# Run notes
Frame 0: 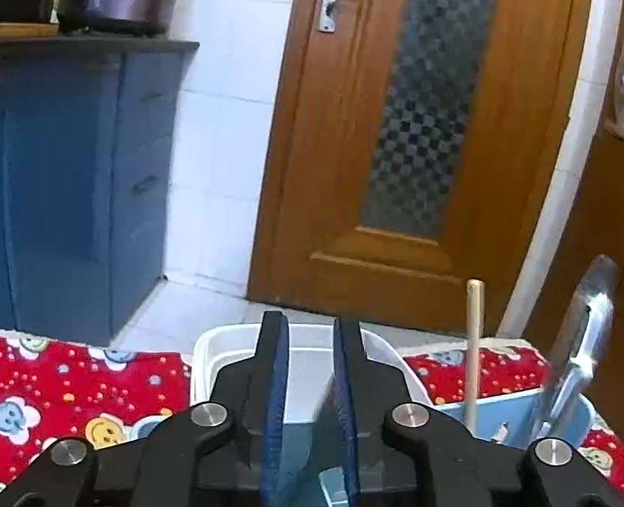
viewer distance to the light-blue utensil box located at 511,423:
19.0 cm.
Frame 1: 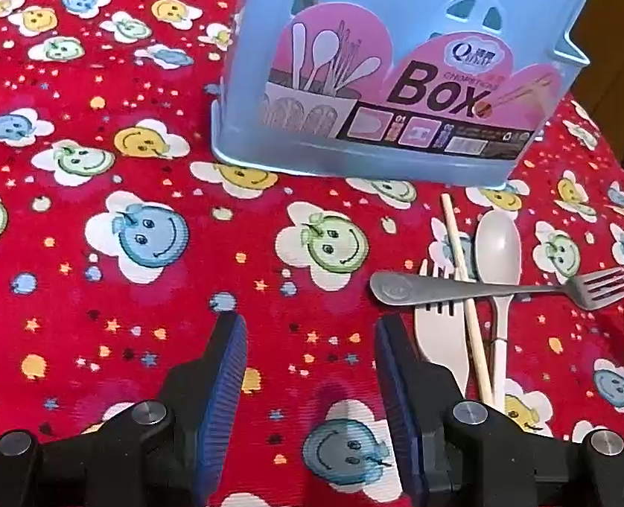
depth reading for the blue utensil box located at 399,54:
18.3 cm.
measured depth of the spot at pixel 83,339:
14.3 cm.
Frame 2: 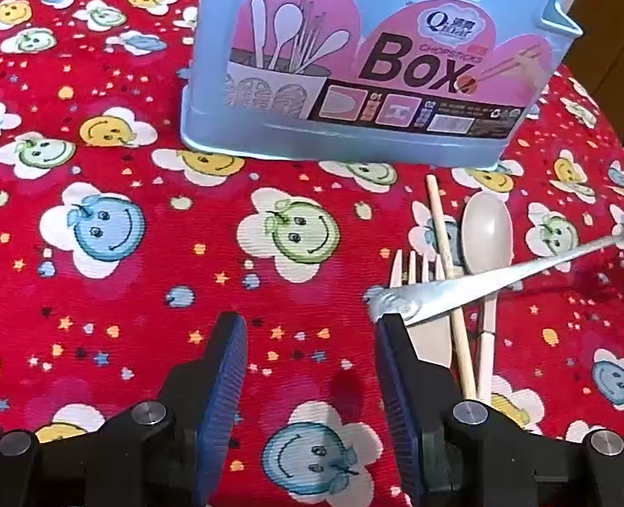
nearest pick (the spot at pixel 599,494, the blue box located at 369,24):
The spot at pixel 599,494.
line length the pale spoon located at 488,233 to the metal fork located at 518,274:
3.2 cm.
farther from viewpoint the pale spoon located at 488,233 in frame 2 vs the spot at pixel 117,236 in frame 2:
The pale spoon located at 488,233 in frame 2.
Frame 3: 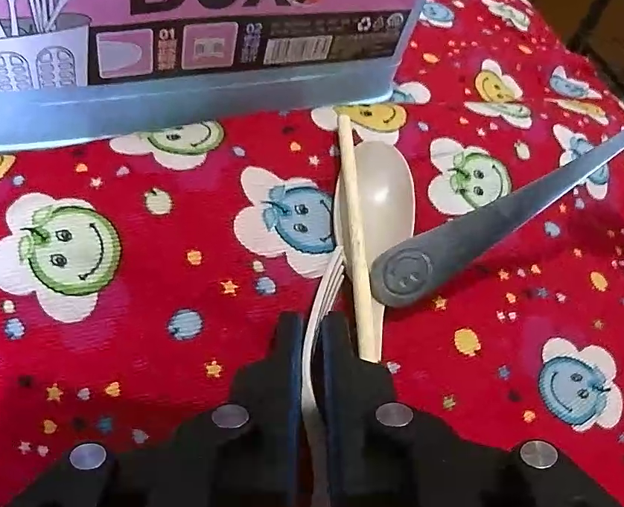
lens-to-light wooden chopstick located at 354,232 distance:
13.8 cm.
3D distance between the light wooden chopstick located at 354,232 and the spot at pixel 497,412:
7.2 cm.
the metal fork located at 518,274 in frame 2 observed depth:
18.7 cm.
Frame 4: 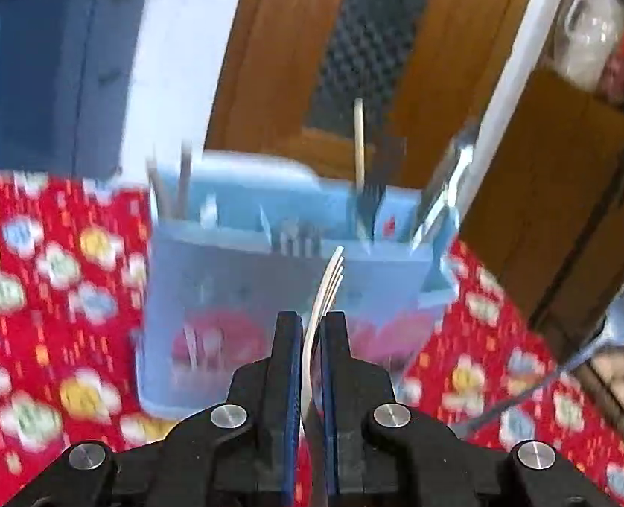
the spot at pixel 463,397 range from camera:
33.6 cm.
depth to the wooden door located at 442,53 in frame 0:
117.6 cm.
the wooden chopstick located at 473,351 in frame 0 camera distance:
16.5 cm.
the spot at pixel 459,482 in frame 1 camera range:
6.8 cm.
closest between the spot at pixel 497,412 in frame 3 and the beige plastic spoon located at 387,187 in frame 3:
The spot at pixel 497,412 in frame 3.
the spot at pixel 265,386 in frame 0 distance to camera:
9.1 cm.
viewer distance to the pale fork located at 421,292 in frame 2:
17.3 cm.
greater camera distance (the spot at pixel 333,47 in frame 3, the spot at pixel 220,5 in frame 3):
The spot at pixel 333,47 in frame 3.
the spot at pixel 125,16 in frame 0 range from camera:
92.3 cm.
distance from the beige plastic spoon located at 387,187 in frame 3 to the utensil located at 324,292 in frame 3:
4.8 cm.
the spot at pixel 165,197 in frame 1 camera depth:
18.3 cm.
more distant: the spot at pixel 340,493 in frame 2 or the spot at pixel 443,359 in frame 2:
The spot at pixel 443,359 in frame 2.
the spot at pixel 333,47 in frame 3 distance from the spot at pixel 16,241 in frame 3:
13.0 cm.
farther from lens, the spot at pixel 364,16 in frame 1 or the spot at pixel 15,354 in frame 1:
The spot at pixel 364,16 in frame 1.
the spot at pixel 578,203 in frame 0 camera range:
116.1 cm.
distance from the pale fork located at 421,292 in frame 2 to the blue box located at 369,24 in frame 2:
10.8 cm.
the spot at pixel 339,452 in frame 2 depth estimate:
14.0 cm.
